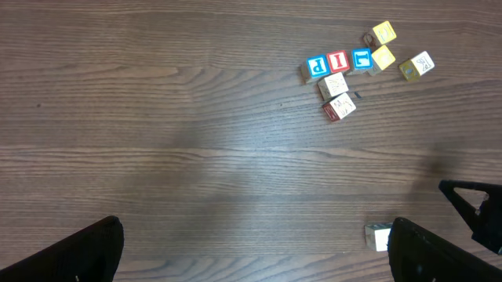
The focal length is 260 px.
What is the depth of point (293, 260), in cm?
38.4
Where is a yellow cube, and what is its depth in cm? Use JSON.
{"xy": [380, 35], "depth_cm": 38.9}
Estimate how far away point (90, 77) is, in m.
0.371
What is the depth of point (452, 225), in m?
0.414
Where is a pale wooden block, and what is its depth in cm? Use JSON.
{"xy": [377, 231], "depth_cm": 37.0}
